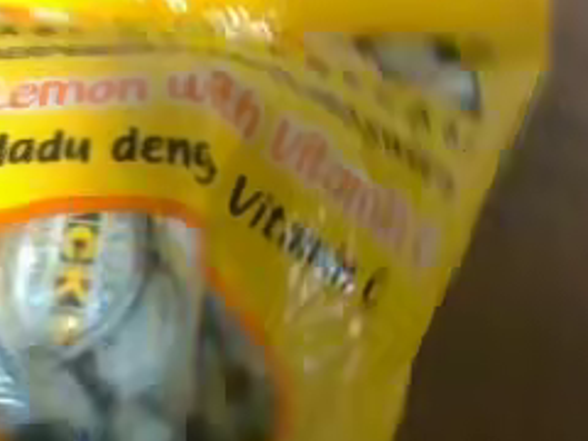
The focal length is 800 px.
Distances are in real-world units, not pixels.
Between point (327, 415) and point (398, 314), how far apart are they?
0.68 inches

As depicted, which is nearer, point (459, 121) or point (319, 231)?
point (319, 231)

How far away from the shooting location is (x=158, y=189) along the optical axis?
9.0cm

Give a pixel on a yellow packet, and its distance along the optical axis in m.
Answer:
(158, 248), 0.087 m

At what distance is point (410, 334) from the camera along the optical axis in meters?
0.108

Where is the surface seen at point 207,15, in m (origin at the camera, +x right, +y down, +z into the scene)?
(-0.013, -0.030, 0.118)

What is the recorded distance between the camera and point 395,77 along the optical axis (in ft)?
0.390

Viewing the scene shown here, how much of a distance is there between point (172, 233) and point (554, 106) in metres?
0.103

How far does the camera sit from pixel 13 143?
9.0 centimetres

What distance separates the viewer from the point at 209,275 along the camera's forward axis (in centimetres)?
9.0

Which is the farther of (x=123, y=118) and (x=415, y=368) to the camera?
(x=415, y=368)

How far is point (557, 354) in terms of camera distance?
0.148m

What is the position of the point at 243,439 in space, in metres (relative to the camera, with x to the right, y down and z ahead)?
(-0.006, 0.024, 0.088)

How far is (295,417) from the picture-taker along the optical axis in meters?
0.093

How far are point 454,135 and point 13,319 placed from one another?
0.068 m

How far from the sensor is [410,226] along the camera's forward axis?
4.34 inches

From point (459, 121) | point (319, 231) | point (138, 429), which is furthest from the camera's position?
point (459, 121)

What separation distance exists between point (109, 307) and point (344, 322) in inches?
1.18
